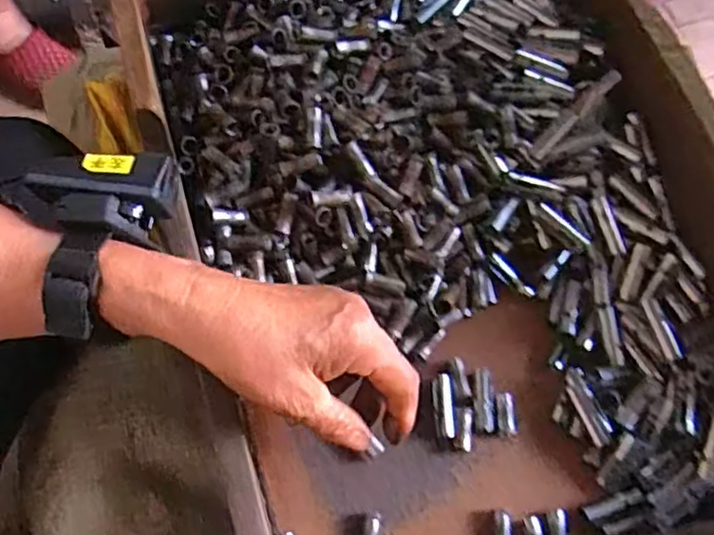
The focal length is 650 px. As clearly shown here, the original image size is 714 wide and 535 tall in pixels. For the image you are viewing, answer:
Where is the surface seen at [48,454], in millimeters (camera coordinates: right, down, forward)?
(-183, 112, 373)

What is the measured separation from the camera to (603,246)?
42.4cm

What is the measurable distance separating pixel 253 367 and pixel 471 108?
23.7 cm

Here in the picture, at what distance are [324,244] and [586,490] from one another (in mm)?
216

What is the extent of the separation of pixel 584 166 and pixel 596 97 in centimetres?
5.4

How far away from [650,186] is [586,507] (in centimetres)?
20.6

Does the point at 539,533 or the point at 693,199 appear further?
the point at 693,199

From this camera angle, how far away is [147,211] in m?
0.33

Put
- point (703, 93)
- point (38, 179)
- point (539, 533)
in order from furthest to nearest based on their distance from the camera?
point (703, 93), point (539, 533), point (38, 179)

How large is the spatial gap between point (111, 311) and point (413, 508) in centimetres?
20.9

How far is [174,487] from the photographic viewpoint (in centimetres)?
37.8

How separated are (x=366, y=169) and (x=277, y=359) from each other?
15.2cm

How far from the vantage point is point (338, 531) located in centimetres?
37.6

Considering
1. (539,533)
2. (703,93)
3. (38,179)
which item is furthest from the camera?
(703,93)

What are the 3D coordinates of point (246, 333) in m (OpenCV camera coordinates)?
(-0.052, 0.031, 0.297)

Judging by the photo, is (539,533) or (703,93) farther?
(703,93)

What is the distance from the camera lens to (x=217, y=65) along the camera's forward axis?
42.9 centimetres

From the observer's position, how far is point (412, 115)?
0.42 metres

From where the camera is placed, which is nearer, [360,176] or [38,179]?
[38,179]

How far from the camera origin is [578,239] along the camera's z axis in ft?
1.36

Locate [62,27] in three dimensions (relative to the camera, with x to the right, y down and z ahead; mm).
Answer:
(-464, -374, 998)

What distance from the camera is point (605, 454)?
1.276ft

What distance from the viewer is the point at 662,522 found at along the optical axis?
0.36 meters
